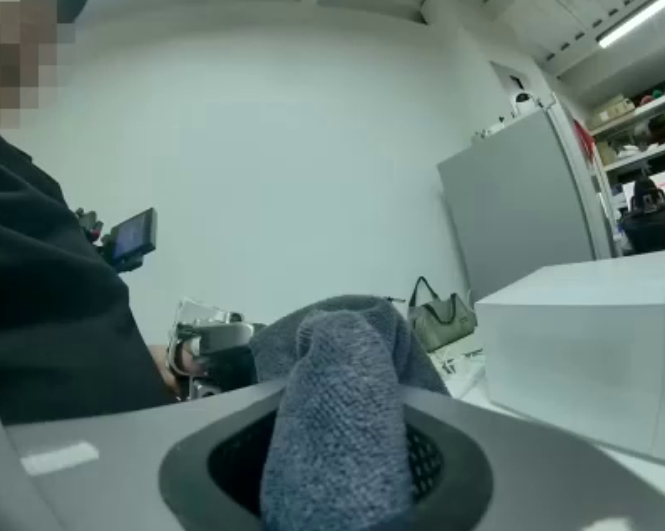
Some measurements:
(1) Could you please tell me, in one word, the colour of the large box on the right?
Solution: White
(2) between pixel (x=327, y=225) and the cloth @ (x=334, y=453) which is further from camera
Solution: pixel (x=327, y=225)
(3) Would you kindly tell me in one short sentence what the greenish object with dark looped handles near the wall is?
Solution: It is a bag.
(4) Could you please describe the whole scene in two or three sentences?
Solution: A blue-grey cloth hangs over a dark-rimmed opening in a grey surface in the foreground, with a person in dark clothing at the left. A white box and a greenish bag are on the right side. Behind them are a plain pale wall, a tall grey cabinet-like unit and some shelves holding various items.
